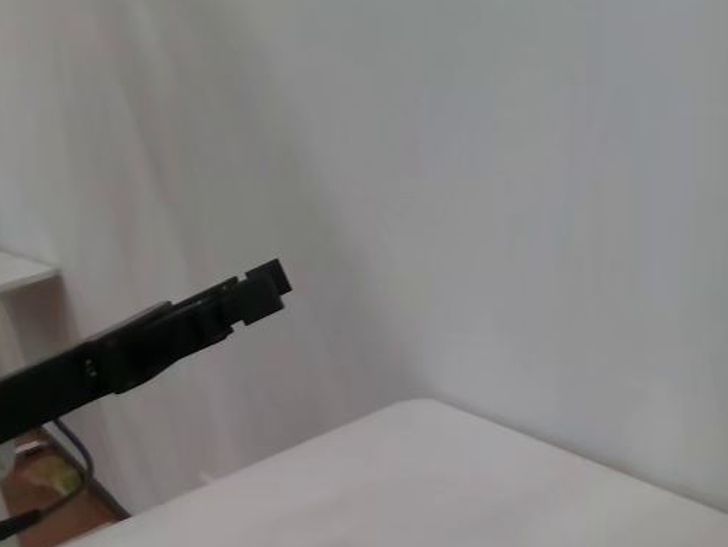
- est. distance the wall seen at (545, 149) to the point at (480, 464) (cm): 25
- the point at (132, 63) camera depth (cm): 116
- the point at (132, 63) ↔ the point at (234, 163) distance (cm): 27
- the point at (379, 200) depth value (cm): 79
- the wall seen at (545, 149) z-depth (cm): 60
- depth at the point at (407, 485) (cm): 67
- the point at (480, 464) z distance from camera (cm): 68
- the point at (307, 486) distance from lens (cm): 70
